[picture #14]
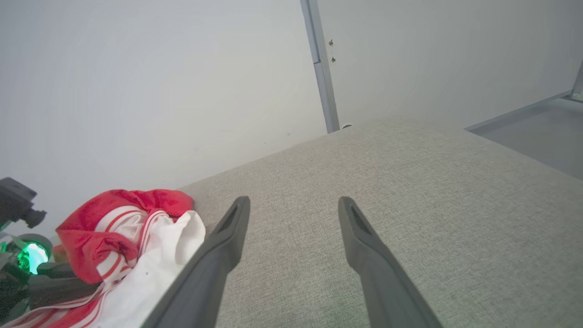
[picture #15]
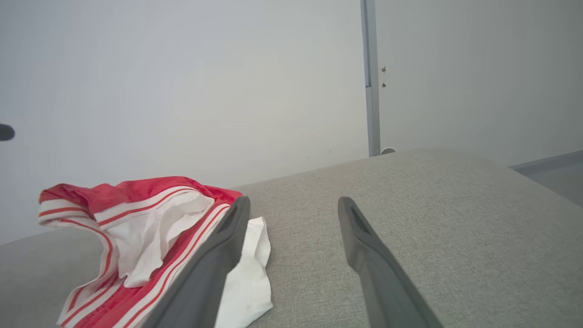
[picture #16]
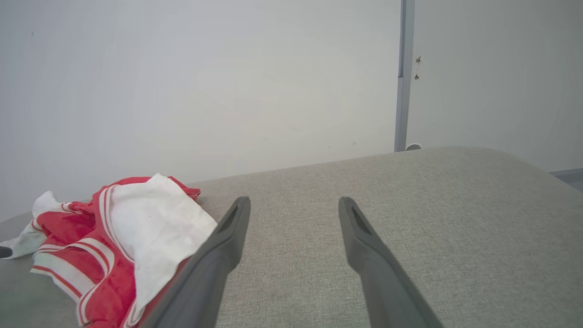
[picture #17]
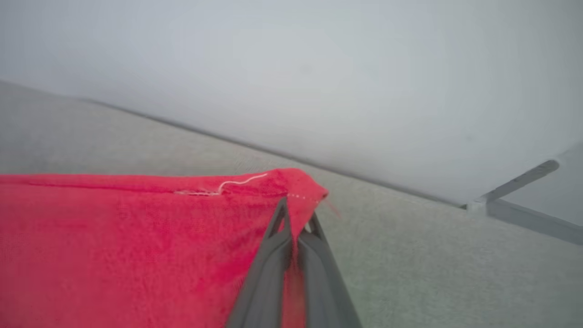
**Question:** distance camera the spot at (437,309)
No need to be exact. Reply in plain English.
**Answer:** The depth is 18 cm.

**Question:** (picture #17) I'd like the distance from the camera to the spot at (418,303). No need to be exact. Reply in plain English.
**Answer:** Looks like 18 cm.

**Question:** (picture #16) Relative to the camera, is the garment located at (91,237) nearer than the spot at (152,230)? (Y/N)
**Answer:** N

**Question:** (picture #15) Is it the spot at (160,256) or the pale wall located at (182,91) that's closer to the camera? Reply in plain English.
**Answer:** That would be the spot at (160,256).

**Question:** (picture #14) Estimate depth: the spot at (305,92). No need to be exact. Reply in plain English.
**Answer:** It's roughly 54 cm from the lens.

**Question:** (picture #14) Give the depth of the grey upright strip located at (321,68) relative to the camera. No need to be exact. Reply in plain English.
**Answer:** Approximately 56 cm.

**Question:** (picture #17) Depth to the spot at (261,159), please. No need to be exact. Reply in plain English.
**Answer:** I'd say 28 cm.

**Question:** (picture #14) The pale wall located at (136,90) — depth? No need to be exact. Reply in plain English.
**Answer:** Roughly 45 cm from the viewpoint.

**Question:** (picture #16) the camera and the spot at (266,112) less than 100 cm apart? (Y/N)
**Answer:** Y

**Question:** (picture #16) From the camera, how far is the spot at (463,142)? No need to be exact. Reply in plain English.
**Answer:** The depth is 62 cm.

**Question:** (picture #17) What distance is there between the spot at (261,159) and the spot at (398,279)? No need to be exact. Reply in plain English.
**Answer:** I get 19 cm.

